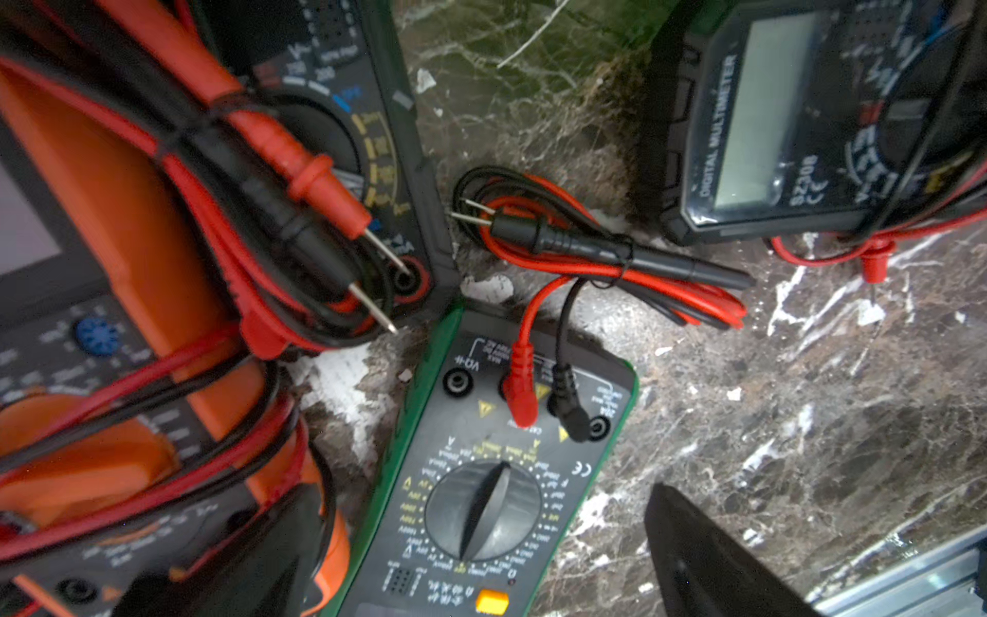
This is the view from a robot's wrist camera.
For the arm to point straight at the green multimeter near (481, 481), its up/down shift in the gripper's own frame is 22 mm down.
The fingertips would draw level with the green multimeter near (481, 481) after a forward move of 23 mm.
